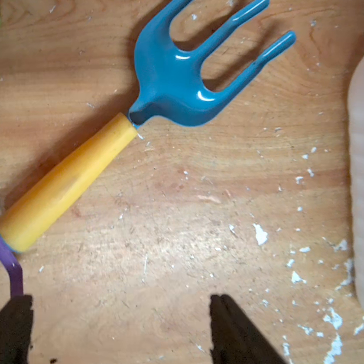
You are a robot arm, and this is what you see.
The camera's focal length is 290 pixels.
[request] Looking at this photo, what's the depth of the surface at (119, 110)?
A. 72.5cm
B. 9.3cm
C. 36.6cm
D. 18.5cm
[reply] D
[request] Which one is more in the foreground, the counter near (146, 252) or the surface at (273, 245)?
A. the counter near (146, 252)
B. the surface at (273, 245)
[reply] A
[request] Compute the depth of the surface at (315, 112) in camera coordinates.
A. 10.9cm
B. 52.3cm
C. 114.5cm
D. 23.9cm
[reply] D
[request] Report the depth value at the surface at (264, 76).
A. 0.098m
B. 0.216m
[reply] B
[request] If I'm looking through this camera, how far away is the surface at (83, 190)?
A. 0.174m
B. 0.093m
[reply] A
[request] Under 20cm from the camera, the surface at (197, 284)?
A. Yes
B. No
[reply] B
